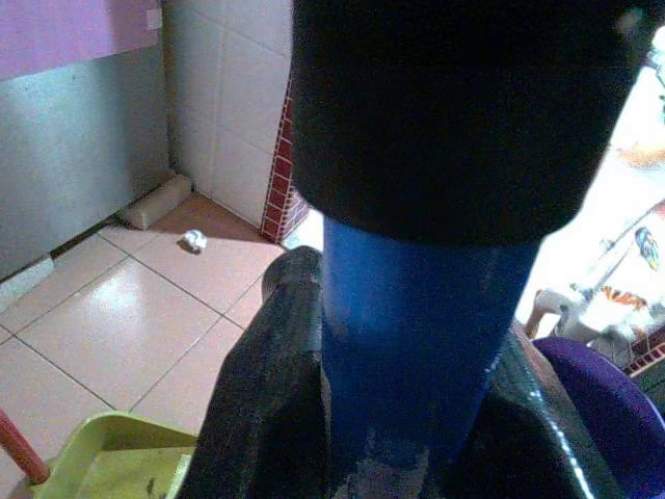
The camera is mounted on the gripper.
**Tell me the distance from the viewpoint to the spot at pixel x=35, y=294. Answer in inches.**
35.4

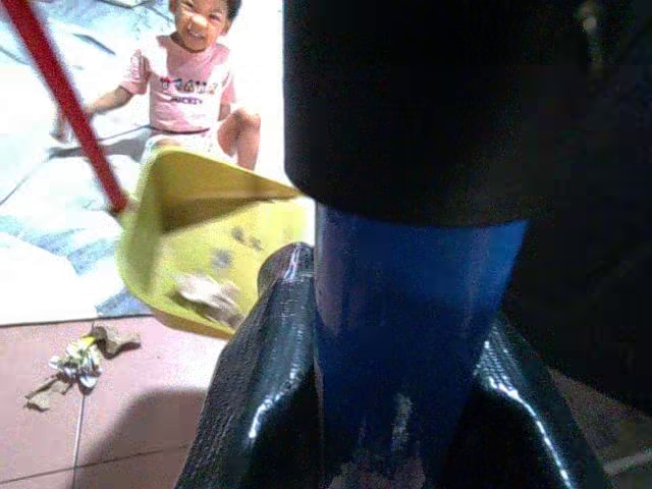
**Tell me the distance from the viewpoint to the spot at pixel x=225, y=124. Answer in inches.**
43.0

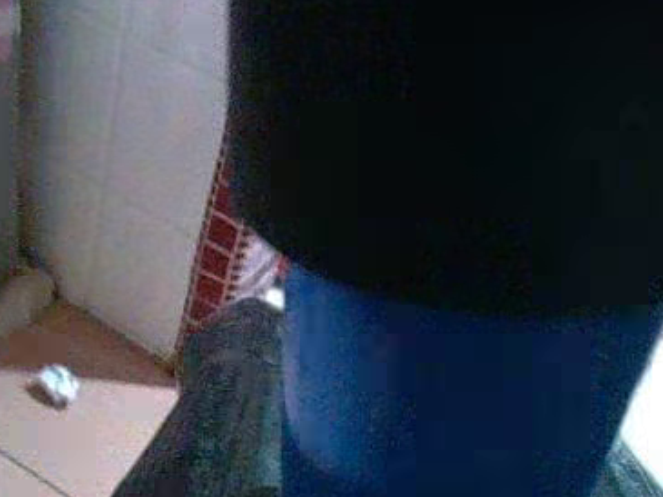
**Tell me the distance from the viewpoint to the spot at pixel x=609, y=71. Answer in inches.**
1.6

